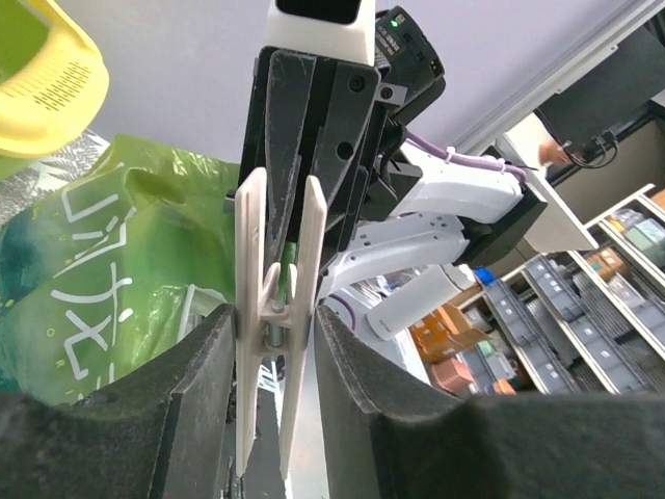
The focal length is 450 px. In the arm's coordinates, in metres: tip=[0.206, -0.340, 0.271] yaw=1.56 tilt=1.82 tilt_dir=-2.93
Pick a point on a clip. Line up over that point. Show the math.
Clip: at (262, 311)
Spot straight below the gripper: (261, 322)
Gap right in the image ≈ -0.003 m
Gap up in the image ≈ 0.000 m
Image right, in the arm's axes = (cos(yaw), sin(yaw)) = (cos(1.56), sin(1.56)) = (0.011, 1.000)
Image up, in the arm's axes = (-sin(yaw), cos(yaw)) = (-1.000, 0.011)
Move = gap right * image right + gap up * image up = -0.003 * (0.011, 1.000) + 0.000 * (-1.000, 0.011) = (0.000, -0.003) m
Target = tip + move = (0.206, -0.340) + (0.000, -0.003) = (0.206, -0.343) m
Length of the move = sqrt(0.000^2 + (-0.003)^2) = 0.003 m
Already lined up (within 0.02 m)? 0.003 < 0.02, so yes
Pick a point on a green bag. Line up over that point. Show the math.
Green bag: at (54, 304)
Spot straight below the gripper: (261, 322)
Gap right in the image ≈ -0.055 m
Gap up in the image ≈ 0.042 m
Image right, in the arm's axes = (cos(yaw), sin(yaw)) = (cos(1.56), sin(1.56)) = (0.011, 1.000)
Image up, in the arm's axes = (-sin(yaw), cos(yaw)) = (-1.000, 0.011)
Move = gap right * image right + gap up * image up = -0.055 * (0.011, 1.000) + 0.042 * (-1.000, 0.011) = (-0.043, -0.055) m
Target = tip + move = (0.206, -0.340) + (-0.043, -0.055) = (0.163, -0.395) m
Length of the move = sqrt((-0.043)^2 + (-0.055)^2) = 0.070 m
Already lined up (within 0.02 m)? 0.070 >= 0.02, so no
